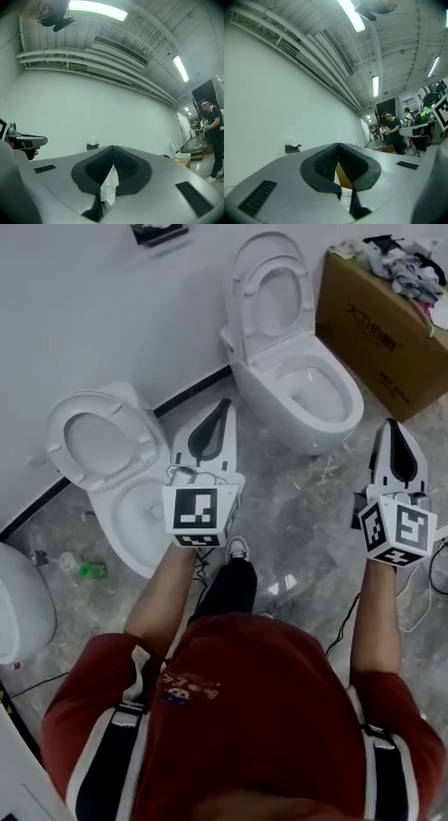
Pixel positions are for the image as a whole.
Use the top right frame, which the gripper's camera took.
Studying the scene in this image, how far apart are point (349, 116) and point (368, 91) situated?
1.448 m

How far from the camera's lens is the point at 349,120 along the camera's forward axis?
2.833 m

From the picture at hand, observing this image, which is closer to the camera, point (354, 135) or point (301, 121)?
point (301, 121)

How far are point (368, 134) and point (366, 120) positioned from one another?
104.9 centimetres

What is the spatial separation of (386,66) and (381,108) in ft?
9.893

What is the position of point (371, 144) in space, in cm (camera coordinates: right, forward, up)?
(237.0, 390.8, -219.2)

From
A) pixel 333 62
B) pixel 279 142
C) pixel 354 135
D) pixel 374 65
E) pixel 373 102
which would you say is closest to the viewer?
pixel 279 142

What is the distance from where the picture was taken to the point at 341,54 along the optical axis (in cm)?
124.0

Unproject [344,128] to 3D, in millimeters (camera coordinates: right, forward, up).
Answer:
(268, 2155, -563)

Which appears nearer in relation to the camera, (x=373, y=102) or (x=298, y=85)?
(x=298, y=85)

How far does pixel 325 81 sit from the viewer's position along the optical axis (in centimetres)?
190.0

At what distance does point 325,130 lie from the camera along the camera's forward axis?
4.541 ft

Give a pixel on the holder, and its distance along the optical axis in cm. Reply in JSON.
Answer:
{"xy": [293, 148], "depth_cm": 72.5}

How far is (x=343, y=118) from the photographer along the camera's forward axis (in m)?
2.350

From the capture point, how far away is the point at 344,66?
4.974 ft

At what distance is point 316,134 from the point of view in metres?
1.157

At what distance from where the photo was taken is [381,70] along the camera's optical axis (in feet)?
5.563

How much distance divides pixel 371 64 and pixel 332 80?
138.3cm
